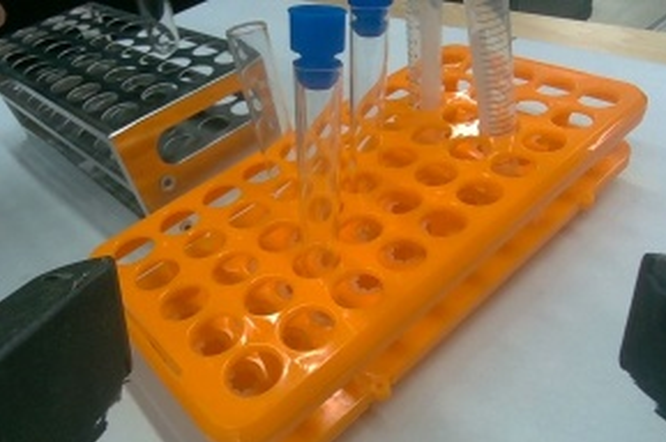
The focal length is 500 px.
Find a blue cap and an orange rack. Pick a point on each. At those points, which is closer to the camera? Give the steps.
Blue cap: pixel (309, 44), depth ≈ 13.8 cm
Orange rack: pixel (275, 348), depth ≈ 16.1 cm
Depths: 13.8 < 16.1
Closer: blue cap
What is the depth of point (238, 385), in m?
0.161
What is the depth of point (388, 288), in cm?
17.2
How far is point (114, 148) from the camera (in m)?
0.239
